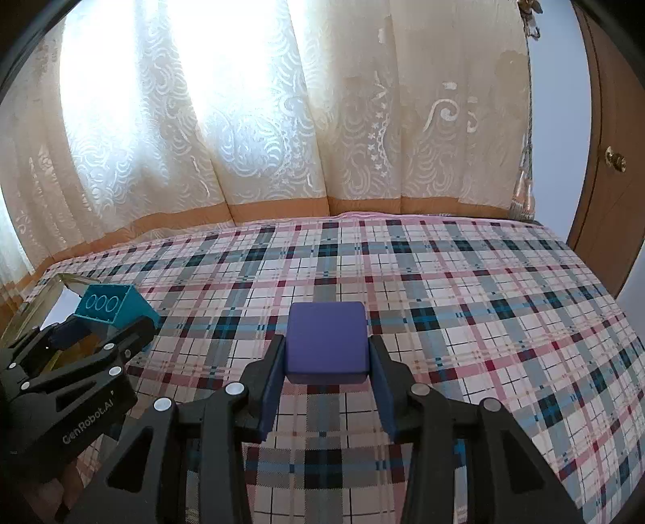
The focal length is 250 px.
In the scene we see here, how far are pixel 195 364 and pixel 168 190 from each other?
281mm

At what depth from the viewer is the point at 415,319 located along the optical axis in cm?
19.1

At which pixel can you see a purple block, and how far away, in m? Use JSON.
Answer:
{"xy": [327, 341], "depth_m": 0.111}

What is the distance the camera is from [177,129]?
0.780ft

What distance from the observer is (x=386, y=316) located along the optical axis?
0.645 feet

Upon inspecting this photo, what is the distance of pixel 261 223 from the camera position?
1.117 feet

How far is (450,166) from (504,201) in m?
0.128

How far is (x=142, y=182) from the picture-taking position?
30.7 cm

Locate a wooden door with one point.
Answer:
(613, 161)

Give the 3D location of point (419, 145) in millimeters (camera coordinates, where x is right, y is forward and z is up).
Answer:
(121, 269, 170)

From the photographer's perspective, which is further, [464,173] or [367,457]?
[464,173]

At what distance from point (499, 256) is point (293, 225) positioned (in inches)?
10.65

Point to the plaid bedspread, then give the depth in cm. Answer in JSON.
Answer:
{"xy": [464, 302], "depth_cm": 20.0}

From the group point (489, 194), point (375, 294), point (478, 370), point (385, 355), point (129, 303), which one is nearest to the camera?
point (385, 355)

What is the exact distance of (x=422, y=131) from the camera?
25.5 centimetres

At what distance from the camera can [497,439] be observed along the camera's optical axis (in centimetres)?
4.7

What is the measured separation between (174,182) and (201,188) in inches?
1.80

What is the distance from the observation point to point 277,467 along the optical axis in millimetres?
109

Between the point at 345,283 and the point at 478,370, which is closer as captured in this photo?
the point at 478,370

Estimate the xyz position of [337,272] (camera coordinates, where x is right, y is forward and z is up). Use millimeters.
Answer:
(12, 245, 5)
